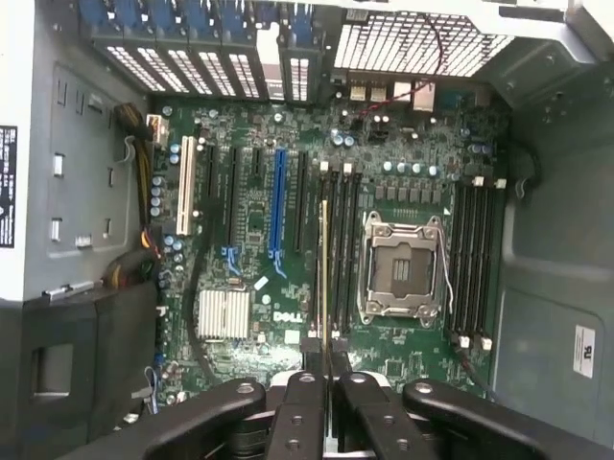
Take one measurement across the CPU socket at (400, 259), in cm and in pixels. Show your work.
Actual span ≈ 8.4 cm
Edge pixels: (398, 316), (402, 224)
Span in pixels = sqrt((402 - 398)^2 + (316 - 224)^2) = 92 px
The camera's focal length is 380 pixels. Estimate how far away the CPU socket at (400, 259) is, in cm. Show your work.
Distance = focal length * actual span / span in pixels = 380 * 8.4 / 92 = 34.7 cm
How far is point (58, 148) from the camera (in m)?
0.223
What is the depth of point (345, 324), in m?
0.347
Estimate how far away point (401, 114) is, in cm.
34.6
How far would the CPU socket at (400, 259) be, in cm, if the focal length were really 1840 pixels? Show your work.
Distance = focal length * actual span / span in pixels = 1840 * 8.4 / 92 = 168.0 cm
